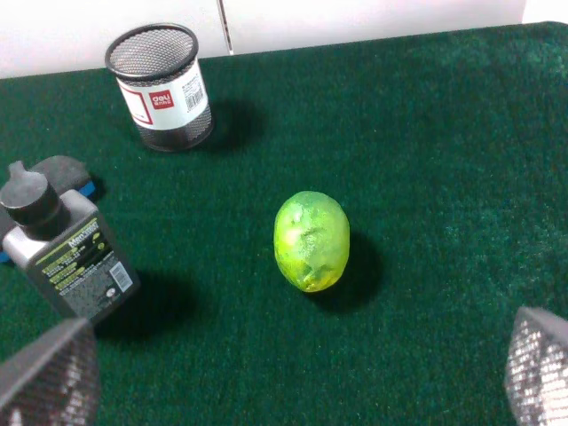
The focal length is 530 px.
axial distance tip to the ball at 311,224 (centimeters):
26.7
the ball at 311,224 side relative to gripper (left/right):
right
